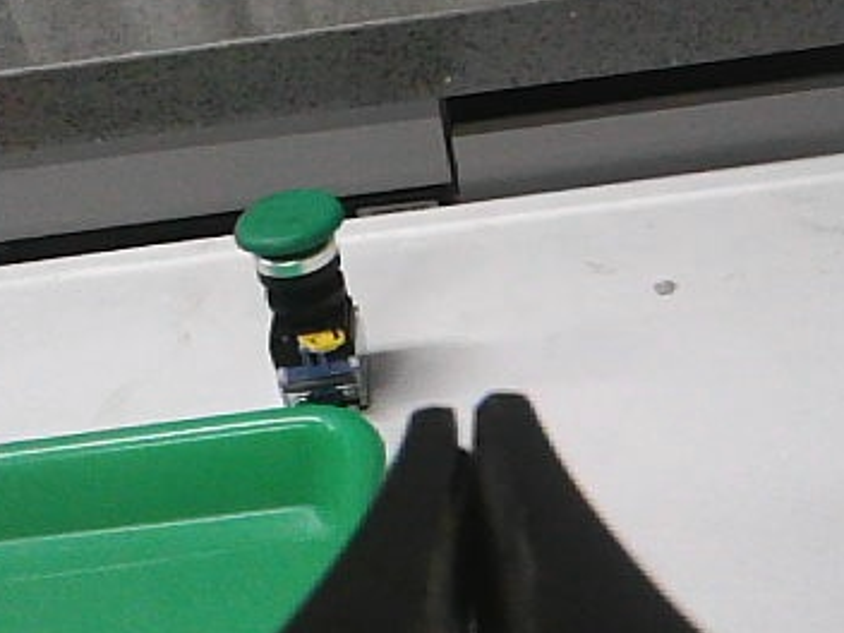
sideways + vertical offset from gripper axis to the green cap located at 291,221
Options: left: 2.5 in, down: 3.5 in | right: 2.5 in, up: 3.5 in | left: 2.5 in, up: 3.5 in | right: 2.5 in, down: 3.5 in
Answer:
left: 2.5 in, down: 3.5 in
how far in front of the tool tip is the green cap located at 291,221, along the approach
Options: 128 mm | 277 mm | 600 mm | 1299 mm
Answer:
277 mm
